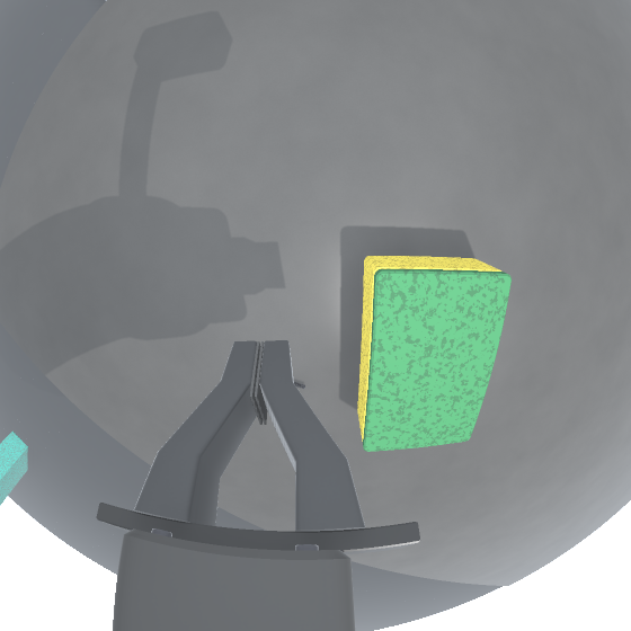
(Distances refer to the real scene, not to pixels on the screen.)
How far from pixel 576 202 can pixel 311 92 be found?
0.187m

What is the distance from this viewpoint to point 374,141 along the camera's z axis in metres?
0.139

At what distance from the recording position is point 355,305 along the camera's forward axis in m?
0.173

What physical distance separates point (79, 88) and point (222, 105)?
0.118 meters

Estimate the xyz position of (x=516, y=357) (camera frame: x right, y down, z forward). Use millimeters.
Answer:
(148, 31, 186)

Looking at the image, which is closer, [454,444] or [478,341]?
[478,341]

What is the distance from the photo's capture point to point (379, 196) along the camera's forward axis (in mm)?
150

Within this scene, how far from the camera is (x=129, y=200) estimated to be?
5.89 inches

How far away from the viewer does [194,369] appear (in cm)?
19.2

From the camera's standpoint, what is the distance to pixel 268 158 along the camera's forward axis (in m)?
0.143

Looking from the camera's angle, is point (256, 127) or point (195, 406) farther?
point (195, 406)

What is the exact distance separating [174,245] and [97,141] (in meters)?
0.093

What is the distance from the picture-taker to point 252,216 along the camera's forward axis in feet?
0.509

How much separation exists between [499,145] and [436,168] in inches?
1.84

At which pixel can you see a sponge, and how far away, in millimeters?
(427, 348), 139 millimeters

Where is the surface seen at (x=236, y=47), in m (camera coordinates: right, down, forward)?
(-0.044, -0.150, 0.117)

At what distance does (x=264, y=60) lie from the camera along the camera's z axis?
0.121m

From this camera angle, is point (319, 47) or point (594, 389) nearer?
point (319, 47)
